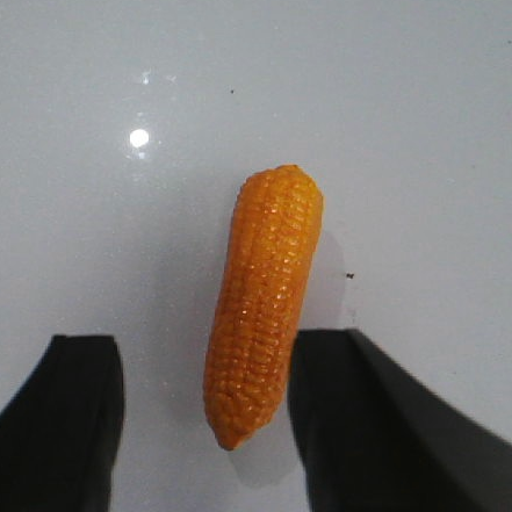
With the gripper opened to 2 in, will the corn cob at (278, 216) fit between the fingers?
yes
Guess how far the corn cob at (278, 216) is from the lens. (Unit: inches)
10.6
